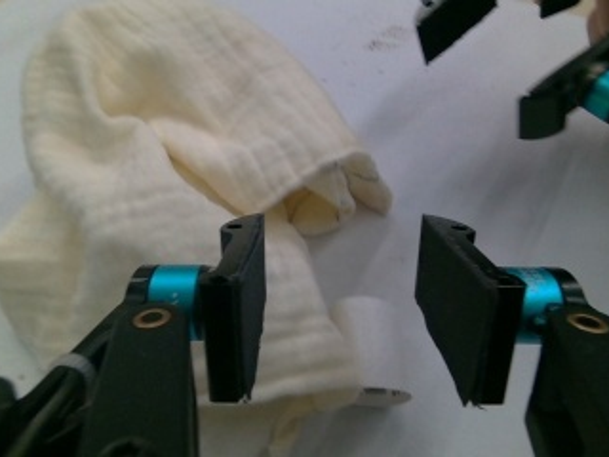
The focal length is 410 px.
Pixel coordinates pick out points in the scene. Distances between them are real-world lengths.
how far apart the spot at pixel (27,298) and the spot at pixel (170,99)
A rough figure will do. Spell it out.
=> Nine centimetres
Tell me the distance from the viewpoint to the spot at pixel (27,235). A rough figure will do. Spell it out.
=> Thirteen centimetres
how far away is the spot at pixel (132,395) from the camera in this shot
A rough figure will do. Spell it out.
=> Five centimetres
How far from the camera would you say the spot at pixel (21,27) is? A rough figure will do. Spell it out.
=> Thirty-two centimetres
